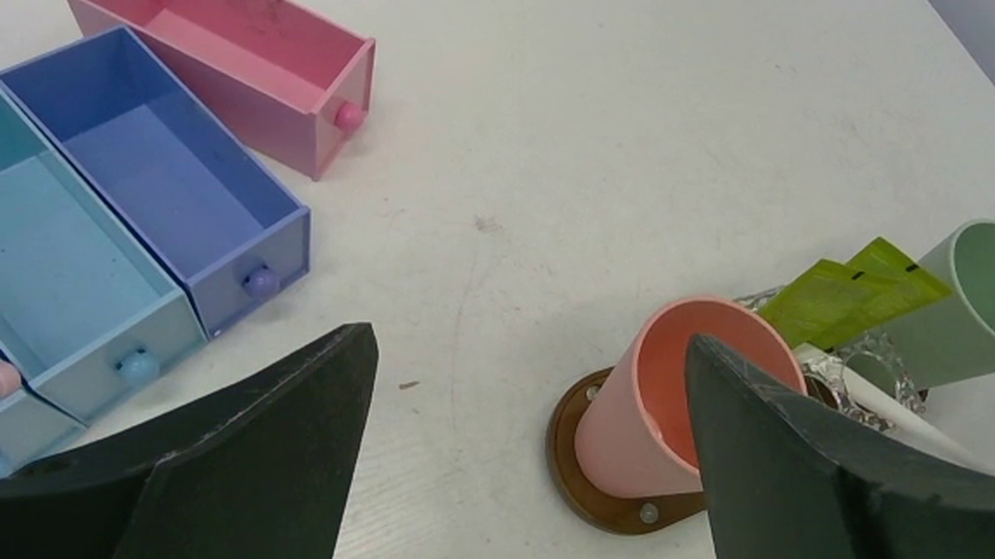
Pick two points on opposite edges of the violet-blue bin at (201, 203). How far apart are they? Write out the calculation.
Real span ≈ 18.0 cm
Edge pixels: (70, 45), (275, 293)
Apparent span = √((275 - 70)² + (293 - 45)²) = 322 px
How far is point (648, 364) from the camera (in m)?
0.377
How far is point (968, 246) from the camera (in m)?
0.418
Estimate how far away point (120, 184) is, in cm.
42.3
